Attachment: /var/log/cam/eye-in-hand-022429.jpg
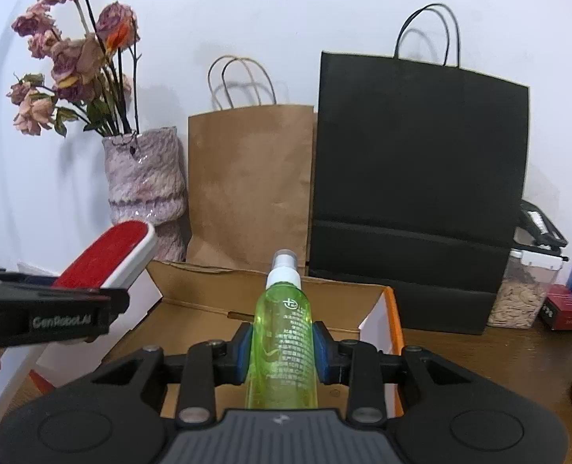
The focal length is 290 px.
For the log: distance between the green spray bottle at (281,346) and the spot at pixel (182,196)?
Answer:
Somewhere around 40cm.
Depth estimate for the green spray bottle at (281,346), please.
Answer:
The depth is 11cm.
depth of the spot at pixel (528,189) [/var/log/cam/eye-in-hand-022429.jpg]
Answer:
Roughly 34cm from the viewpoint.
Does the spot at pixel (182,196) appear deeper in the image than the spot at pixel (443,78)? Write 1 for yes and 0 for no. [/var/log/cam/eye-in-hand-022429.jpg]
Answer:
1
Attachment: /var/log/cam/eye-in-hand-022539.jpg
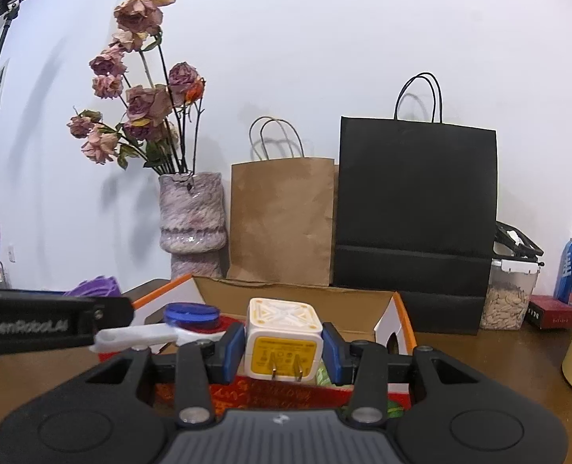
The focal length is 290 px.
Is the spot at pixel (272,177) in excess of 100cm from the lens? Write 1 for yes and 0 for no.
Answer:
0
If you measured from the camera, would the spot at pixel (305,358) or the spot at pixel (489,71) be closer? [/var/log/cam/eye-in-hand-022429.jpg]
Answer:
That would be the spot at pixel (305,358).
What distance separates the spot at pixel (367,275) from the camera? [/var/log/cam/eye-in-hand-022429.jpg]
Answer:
About 34cm from the camera.
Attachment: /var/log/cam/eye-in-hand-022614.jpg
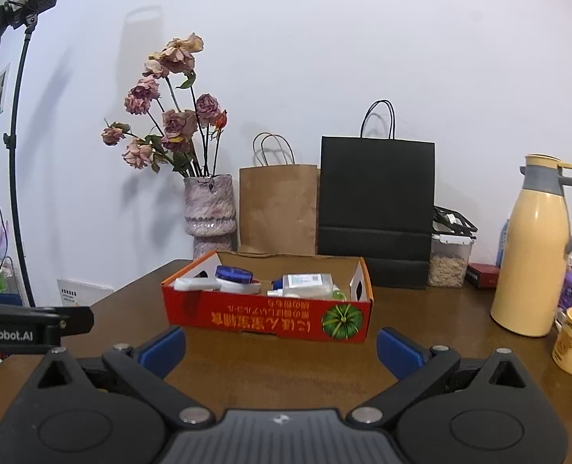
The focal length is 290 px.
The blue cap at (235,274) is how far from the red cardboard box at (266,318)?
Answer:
Estimated: 10cm.
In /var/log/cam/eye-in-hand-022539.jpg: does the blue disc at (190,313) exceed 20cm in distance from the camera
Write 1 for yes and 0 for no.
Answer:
1
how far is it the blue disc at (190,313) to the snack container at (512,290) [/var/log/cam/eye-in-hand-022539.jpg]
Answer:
About 48cm.
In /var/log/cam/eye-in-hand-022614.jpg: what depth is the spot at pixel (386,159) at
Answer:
The camera is 59cm from the spot at pixel (386,159).
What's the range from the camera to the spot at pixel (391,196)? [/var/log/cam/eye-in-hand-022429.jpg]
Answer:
It's about 31cm away.
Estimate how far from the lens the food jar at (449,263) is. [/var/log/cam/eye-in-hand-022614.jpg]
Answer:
Roughly 59cm.
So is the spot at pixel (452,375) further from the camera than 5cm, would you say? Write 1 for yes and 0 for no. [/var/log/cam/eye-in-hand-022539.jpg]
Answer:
1
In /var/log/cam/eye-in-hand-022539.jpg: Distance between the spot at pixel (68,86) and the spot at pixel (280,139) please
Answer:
Looks like 83cm.
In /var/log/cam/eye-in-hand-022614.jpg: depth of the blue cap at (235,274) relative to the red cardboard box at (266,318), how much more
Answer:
The blue cap at (235,274) is farther by 7cm.
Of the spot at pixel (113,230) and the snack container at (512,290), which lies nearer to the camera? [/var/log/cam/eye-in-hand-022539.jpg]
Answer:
The nearer one is the snack container at (512,290).
